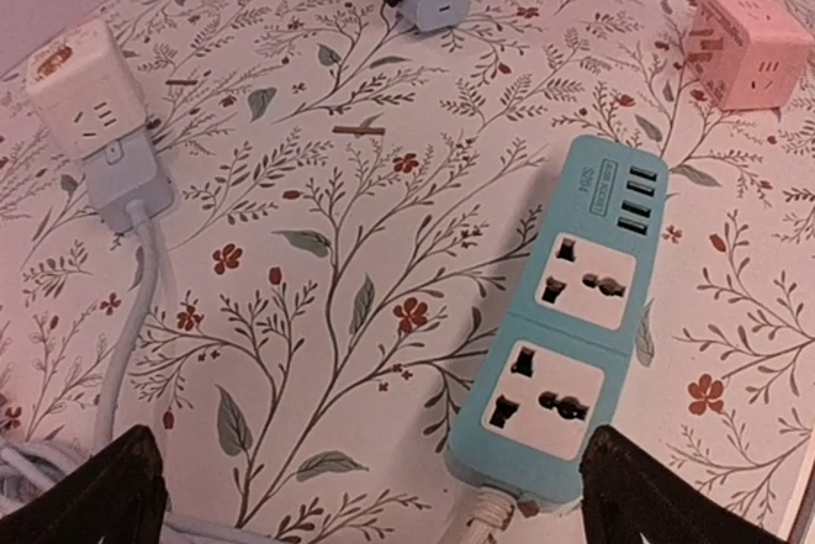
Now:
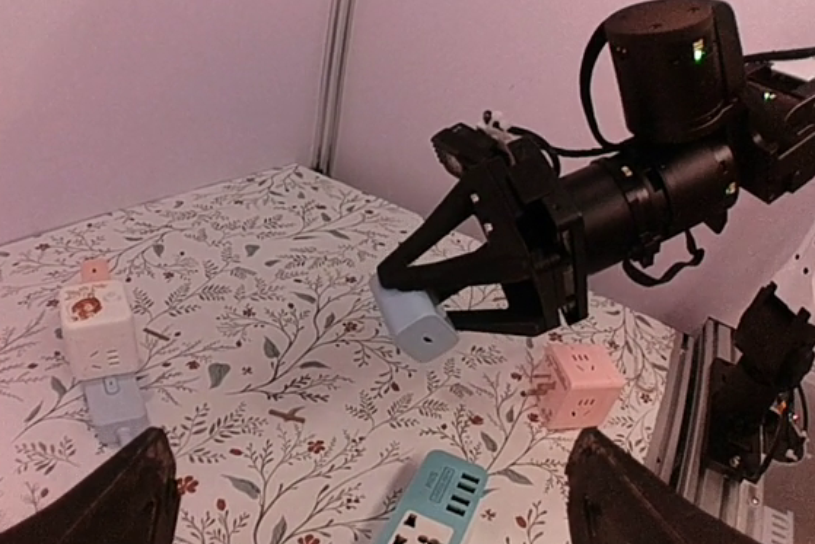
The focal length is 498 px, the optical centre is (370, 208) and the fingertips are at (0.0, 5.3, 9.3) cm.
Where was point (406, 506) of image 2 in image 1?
[554, 229]
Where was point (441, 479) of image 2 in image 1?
[600, 178]
